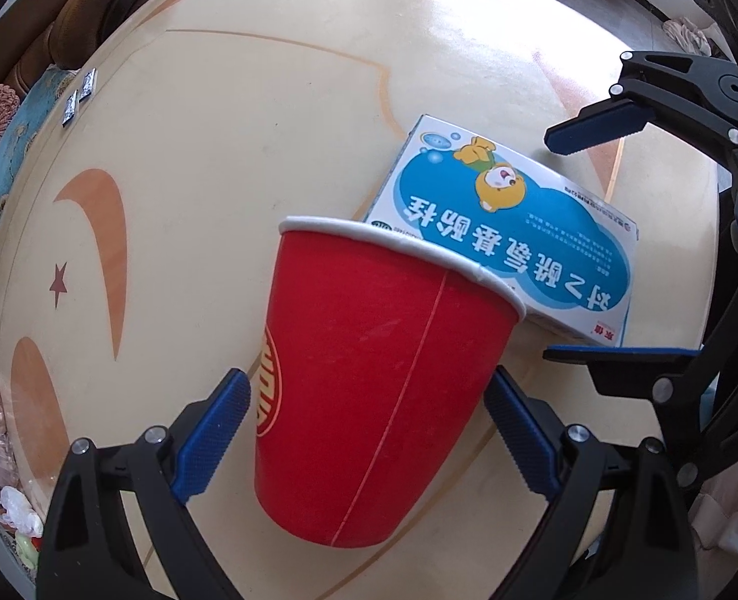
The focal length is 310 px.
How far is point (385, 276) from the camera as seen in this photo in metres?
0.066

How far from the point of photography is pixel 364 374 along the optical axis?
66 millimetres

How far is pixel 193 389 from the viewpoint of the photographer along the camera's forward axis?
0.129 metres

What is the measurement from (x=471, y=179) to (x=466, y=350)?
68mm

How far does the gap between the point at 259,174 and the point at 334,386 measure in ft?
0.383

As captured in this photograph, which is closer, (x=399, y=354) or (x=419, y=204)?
(x=399, y=354)

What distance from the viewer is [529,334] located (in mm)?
117

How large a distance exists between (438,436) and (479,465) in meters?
0.062

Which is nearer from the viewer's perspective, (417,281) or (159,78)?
(417,281)

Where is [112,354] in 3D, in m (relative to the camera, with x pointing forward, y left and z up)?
(0.136, 0.156, -0.035)

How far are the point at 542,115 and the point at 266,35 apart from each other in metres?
0.195

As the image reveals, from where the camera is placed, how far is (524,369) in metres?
0.116

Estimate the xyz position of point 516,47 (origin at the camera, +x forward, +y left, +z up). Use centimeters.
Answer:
(13.3, -9.9, 16.6)

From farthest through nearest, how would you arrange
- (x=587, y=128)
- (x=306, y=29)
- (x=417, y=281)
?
(x=306, y=29) > (x=587, y=128) > (x=417, y=281)

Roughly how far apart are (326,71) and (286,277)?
142 mm

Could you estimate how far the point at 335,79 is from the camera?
140mm

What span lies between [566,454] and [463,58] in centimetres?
19.8

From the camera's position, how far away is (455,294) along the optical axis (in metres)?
0.066

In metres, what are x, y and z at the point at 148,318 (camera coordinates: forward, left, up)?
(0.135, 0.119, -0.011)

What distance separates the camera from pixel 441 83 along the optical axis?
134 millimetres

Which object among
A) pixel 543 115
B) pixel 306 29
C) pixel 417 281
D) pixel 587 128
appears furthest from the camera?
pixel 306 29

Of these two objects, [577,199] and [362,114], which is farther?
[362,114]

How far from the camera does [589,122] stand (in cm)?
9.2
